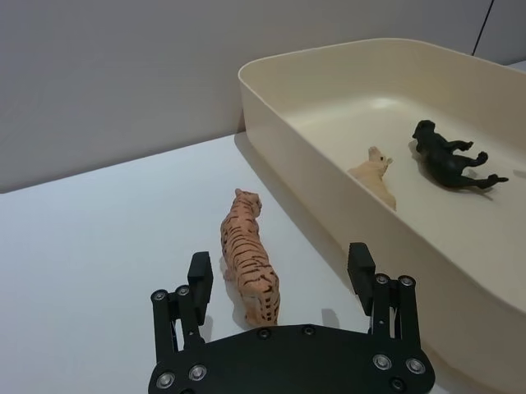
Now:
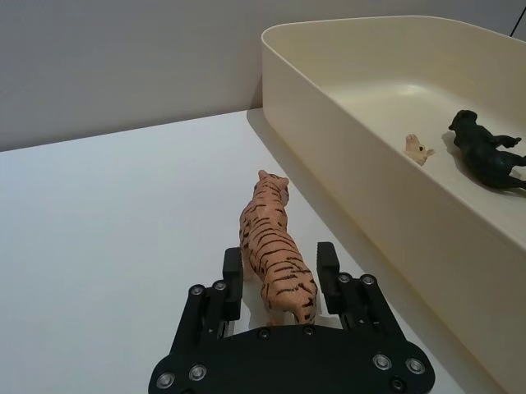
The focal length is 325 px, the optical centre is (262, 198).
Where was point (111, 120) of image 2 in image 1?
[116, 153]
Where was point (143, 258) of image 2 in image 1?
[145, 265]
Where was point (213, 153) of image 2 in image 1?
[203, 174]
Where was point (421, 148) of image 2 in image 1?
[381, 158]
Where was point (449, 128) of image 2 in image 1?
[413, 136]
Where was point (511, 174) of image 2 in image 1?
[465, 174]
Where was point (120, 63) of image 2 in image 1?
[120, 106]
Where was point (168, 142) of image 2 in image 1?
[165, 168]
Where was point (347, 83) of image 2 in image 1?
[320, 103]
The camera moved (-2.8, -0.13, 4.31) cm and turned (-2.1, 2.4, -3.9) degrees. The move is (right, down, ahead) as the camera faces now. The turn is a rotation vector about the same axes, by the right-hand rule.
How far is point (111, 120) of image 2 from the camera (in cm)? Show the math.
In image 1: (116, 153)
Lens distortion: small
With the camera's turn undone = (116, 153) rotated by (2.1, -2.4, 3.9) degrees = (102, 129)
Shift in x = 102 - 111 = -9 px, too small to triangulate
Estimated depth ≈ 27.5 cm
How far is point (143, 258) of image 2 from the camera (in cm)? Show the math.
In image 1: (145, 265)
Lens distortion: small
With the camera's turn undone = (145, 265) rotated by (2.1, -2.4, 3.9) degrees = (126, 245)
Shift in x = 126 - 143 = -17 px
Pixels from centre = 126 - 262 = -136 px
Depth = (focal length · move right - pixels from centre · move ahead) / shift = (325 · (-2.8) - (-136) · 4.31) / (-17) = (-910 - (-586.16)) / (-17) = -323.84 / (-17) = 19.0 cm
